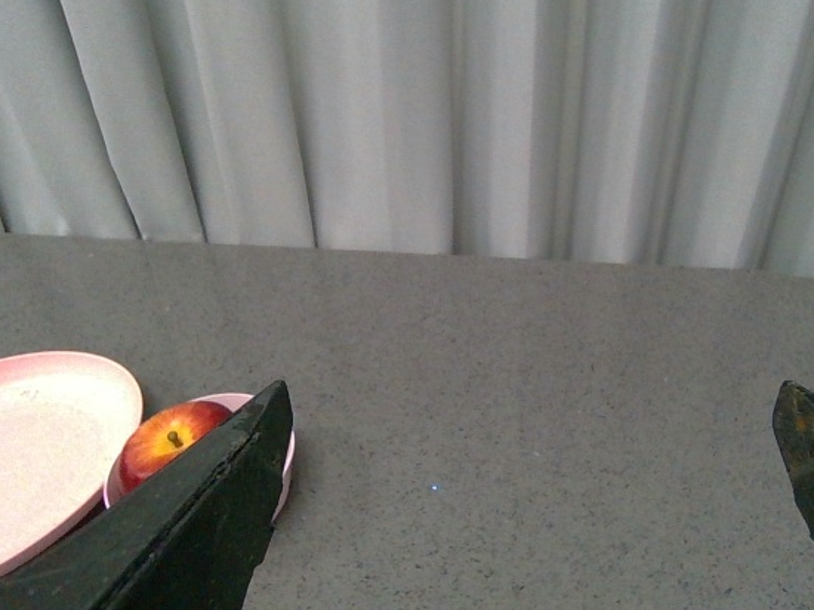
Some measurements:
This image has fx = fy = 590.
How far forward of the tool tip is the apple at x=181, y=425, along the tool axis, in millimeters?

194 millimeters more.

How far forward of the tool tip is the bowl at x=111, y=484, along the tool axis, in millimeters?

182 millimeters more.

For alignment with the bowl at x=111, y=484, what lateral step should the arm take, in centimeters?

It's 24.5 centimeters to the left.

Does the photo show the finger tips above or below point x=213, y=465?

In the photo, the finger tips are above point x=213, y=465.

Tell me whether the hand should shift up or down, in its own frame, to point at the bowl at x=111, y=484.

Go down.

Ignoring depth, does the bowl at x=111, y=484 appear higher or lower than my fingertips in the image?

In the image, the bowl at x=111, y=484 appears lower than the fingertips.

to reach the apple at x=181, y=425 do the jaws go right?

No

